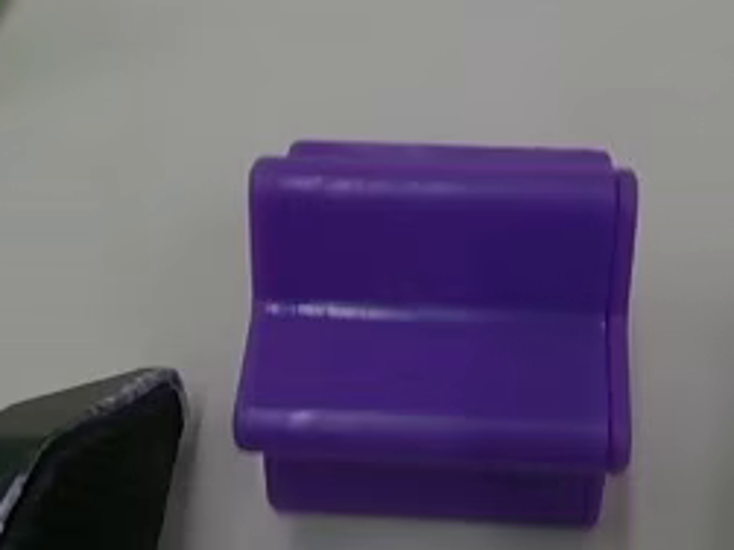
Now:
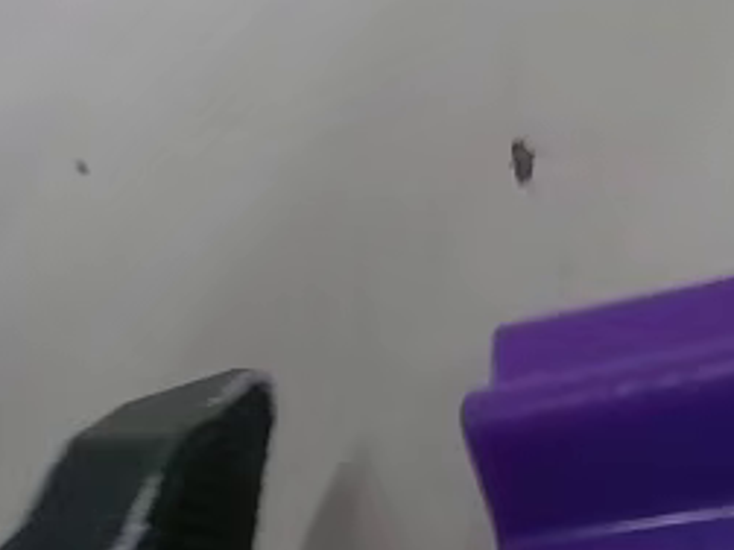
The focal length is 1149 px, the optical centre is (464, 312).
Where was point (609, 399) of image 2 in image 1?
moved
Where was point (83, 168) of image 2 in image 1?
out of view
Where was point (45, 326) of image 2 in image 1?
out of view
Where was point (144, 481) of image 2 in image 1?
on the gripper
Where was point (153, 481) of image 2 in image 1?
on the gripper
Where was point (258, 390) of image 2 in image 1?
on the gripper
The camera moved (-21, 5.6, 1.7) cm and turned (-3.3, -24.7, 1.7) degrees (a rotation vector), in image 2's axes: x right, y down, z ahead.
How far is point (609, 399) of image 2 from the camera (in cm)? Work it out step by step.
In image 1: it moved, so can't triangulate
Estimated depth ~ 9.3 cm
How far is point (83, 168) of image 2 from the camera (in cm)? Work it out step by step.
In image 1: out of view, so can't triangulate
Estimated depth ~ 17.4 cm
